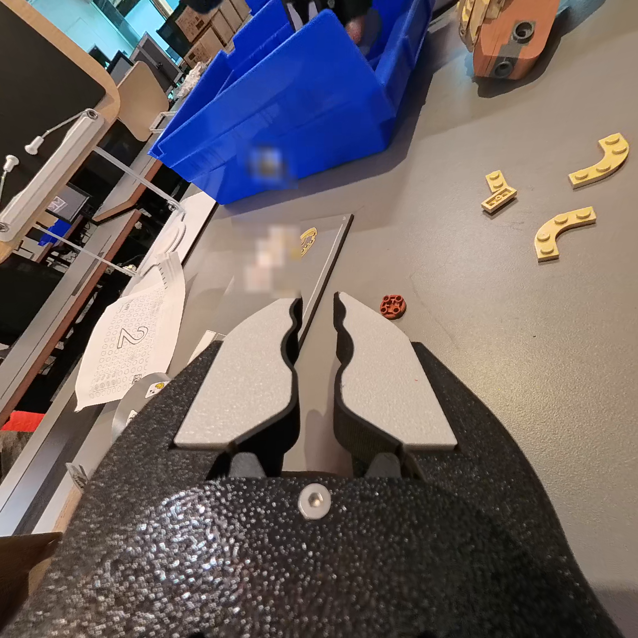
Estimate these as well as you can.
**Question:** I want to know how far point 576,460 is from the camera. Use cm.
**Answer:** Roughly 9.8 centimetres from the viewpoint.

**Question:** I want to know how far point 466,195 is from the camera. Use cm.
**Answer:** Roughly 17.4 centimetres from the viewpoint.

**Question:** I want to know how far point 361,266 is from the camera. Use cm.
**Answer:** Roughly 19.7 centimetres from the viewpoint.

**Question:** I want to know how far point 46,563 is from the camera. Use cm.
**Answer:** Roughly 24.4 centimetres from the viewpoint.

